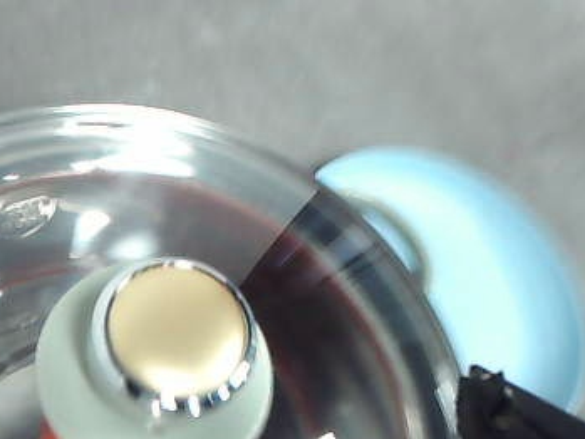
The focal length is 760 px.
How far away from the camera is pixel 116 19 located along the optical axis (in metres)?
0.518

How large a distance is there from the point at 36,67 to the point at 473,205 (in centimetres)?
30.0

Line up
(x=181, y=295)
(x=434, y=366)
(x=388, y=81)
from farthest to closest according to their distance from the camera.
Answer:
1. (x=388, y=81)
2. (x=434, y=366)
3. (x=181, y=295)

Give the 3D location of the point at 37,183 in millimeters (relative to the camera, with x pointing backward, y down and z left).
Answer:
(-284, -14, 97)

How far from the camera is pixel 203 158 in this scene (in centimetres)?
30.6

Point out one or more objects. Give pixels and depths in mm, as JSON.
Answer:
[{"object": "lid knob", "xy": [166, 357], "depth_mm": 197}]

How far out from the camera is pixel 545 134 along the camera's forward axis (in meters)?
0.596

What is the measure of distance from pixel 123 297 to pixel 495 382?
110 millimetres

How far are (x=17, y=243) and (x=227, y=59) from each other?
0.888 ft

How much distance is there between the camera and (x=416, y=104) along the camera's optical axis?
0.567 m

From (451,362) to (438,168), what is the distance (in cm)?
24.9

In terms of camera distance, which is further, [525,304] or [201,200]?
[525,304]

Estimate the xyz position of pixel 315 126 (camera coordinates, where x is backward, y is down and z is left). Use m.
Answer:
(-0.524, -0.064, -0.016)

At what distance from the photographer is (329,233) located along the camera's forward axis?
1.029 ft

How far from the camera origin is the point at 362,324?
312 millimetres

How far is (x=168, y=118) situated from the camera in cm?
30.2

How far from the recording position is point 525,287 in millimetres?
503

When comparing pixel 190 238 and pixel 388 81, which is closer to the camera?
pixel 190 238
